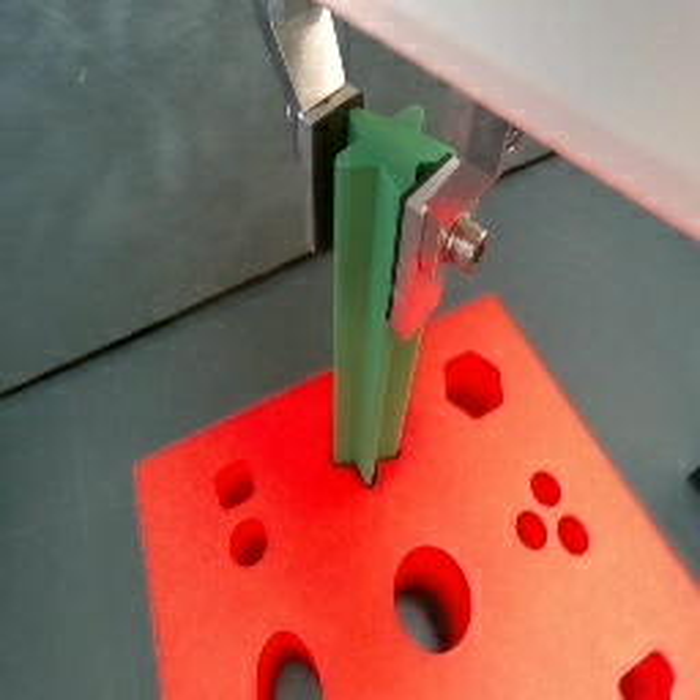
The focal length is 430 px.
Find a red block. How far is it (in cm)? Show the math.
Position in the image: (302, 548)
Edge pixels: (138, 497), (633, 497)
Span in the image = 633 − 138 = 495 px
Real span ≈ 25.2 cm
Depth = focal length × real span / span in the image = 430 × 25.2 / 495 = 21.9 cm
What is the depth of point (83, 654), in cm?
22.9
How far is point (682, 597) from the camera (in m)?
0.19
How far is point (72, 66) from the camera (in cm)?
29.1
